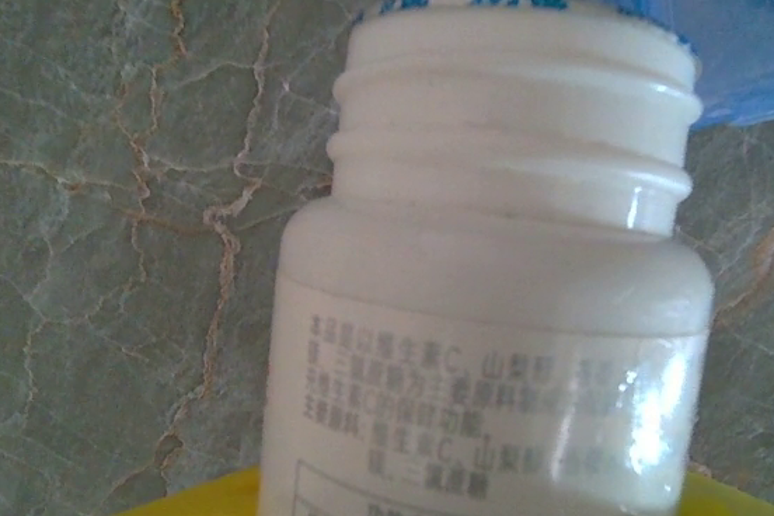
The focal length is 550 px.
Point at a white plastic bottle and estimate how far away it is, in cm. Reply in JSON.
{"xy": [494, 307], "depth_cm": 4.9}
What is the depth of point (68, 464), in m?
0.131
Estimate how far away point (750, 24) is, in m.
0.072
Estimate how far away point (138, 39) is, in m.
0.094
